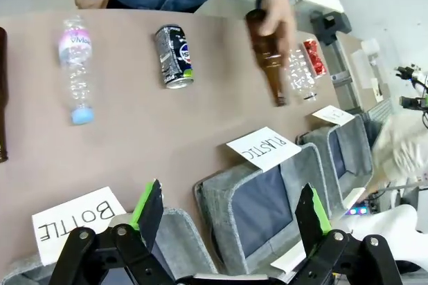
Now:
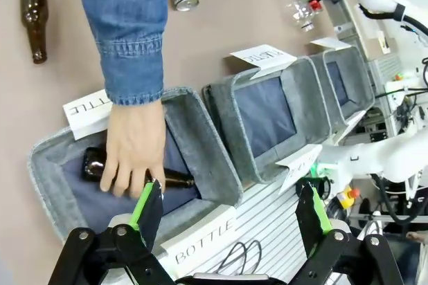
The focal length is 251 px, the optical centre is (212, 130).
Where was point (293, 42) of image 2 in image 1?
[293, 115]
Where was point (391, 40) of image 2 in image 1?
[384, 86]
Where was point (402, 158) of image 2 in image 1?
[398, 236]
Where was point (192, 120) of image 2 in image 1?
[182, 235]
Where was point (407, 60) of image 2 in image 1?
[398, 104]
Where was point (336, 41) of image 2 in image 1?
[339, 112]
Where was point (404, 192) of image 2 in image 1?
hidden
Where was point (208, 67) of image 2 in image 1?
[201, 160]
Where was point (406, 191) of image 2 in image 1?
hidden
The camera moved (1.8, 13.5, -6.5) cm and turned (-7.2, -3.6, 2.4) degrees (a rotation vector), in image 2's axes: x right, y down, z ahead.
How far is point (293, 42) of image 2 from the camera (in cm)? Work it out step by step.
Match in image 1: (293, 115)
Lens distortion: too large to triangulate
Depth ≈ 71.2 cm
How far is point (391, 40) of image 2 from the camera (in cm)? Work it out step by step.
Match in image 1: (384, 86)
Lens distortion: too large to triangulate
Depth ≈ 191.7 cm
